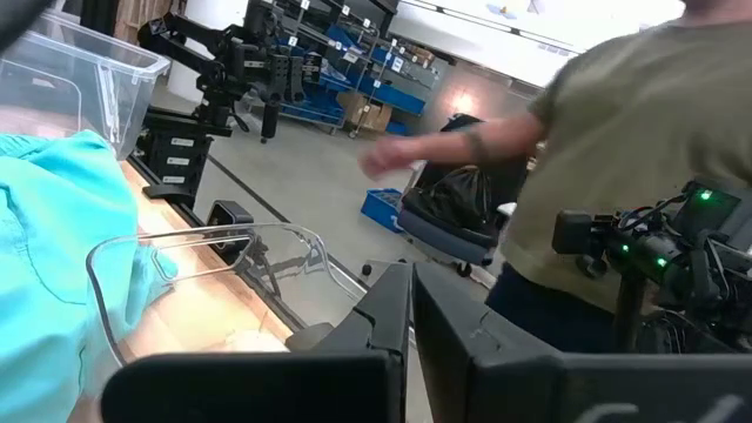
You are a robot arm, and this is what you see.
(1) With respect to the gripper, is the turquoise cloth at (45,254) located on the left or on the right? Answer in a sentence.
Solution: Compared with the jaws, the turquoise cloth at (45,254) is off to the left.
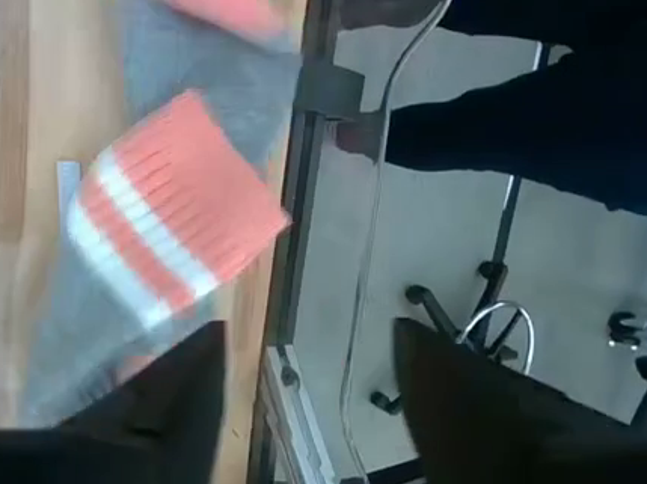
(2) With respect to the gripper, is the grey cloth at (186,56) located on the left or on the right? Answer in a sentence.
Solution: Compared with the jaws, the grey cloth at (186,56) is off to the left.
